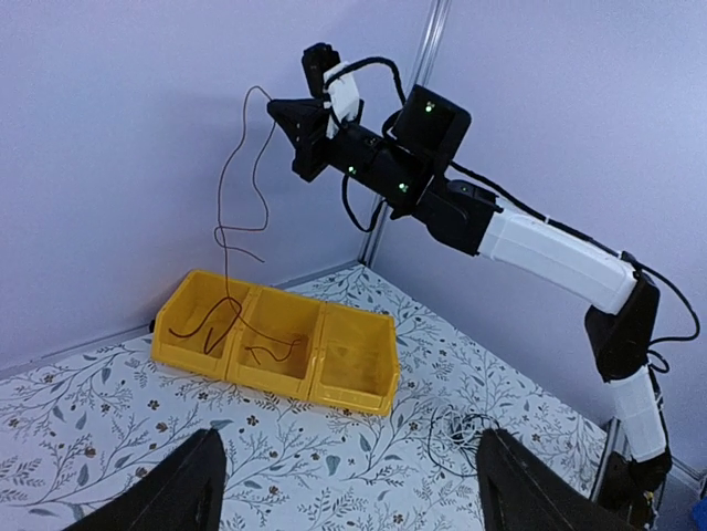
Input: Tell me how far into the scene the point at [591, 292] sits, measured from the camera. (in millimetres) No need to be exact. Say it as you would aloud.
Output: three hundred forty-one millimetres
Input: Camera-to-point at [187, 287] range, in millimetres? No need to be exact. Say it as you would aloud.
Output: five hundred seventy-nine millimetres
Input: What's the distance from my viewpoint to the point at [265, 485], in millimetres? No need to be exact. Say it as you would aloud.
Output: four hundred millimetres
